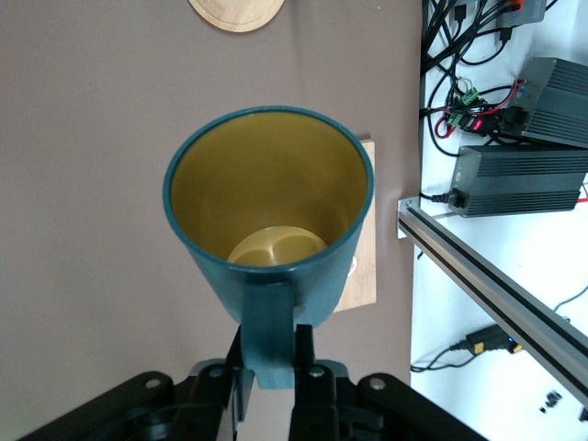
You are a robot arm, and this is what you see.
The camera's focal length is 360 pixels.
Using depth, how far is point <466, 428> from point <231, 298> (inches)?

3.6 in

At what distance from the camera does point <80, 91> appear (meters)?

0.463 m

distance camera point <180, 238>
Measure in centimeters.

12.6 cm

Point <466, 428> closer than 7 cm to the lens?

no

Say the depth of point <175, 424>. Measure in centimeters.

8.7 cm

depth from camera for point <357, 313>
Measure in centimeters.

74.1 cm

